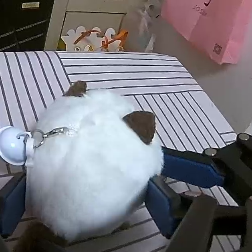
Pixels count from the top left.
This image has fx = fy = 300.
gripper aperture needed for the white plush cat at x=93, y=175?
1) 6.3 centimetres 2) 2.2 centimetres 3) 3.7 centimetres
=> 1
